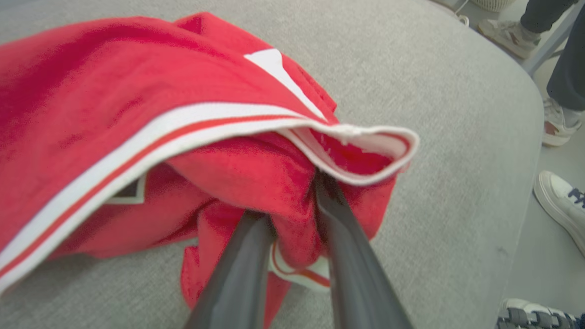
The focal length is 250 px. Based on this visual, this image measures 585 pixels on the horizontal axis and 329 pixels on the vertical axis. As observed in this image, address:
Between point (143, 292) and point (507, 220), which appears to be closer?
point (143, 292)

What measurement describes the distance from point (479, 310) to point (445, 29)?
1.201 feet

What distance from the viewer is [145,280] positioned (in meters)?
0.120

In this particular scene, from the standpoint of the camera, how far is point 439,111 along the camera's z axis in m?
0.257

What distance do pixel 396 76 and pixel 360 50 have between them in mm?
50

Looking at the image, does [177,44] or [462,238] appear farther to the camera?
[462,238]

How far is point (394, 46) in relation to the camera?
30.2 centimetres

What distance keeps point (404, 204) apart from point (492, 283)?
0.283 ft

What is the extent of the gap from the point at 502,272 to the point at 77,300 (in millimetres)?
275

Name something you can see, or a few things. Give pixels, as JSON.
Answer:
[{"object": "garment", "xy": [117, 105]}]

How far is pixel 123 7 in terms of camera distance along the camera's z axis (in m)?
0.225

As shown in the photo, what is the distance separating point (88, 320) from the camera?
0.355ft

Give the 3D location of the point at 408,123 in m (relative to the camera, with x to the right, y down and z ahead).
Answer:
(0.110, -0.039, 0.234)

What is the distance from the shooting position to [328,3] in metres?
0.324

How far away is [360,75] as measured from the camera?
251 mm

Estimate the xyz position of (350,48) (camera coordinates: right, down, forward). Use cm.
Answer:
(6.6, -13.2, 27.4)

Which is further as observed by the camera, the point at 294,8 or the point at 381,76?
the point at 294,8

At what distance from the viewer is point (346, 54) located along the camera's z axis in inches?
10.42
